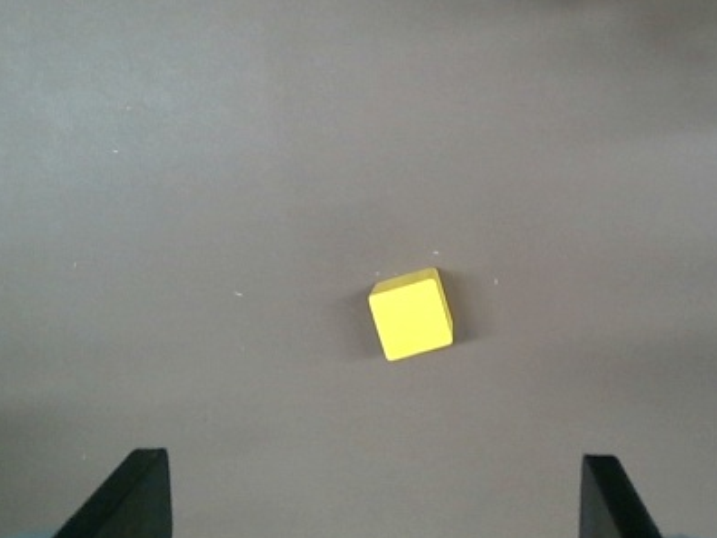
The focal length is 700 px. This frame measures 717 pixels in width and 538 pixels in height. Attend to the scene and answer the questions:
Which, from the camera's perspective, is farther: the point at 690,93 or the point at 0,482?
the point at 0,482

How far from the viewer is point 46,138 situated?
1.822 ft

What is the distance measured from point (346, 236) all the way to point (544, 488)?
9.90 inches

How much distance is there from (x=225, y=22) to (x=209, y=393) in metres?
0.287

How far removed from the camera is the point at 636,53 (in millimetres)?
482

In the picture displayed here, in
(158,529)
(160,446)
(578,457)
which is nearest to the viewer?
(158,529)

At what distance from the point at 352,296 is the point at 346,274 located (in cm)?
1.7

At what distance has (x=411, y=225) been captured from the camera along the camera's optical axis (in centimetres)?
52.9

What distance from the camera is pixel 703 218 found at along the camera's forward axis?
0.497 metres

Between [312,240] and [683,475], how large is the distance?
342 millimetres

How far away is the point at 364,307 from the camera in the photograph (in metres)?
0.545

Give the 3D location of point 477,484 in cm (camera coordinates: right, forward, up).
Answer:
(9.4, 56.0, -17.0)

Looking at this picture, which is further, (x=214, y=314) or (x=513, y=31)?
(x=214, y=314)

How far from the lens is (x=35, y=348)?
0.589 metres

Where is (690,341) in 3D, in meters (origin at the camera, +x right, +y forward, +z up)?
(0.253, 0.515, -0.056)

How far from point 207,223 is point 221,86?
10.5 centimetres

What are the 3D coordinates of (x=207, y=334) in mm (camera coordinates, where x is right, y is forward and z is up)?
(-117, 567, -50)

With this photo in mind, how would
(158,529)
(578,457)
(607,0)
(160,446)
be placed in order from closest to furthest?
(158,529) < (607,0) < (578,457) < (160,446)

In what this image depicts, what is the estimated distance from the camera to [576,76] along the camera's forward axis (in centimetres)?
49.1

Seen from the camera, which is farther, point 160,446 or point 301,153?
point 160,446

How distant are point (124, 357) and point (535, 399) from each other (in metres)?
0.325

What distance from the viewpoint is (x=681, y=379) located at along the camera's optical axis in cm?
52.1

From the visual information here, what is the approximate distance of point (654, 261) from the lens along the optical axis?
20.00 inches
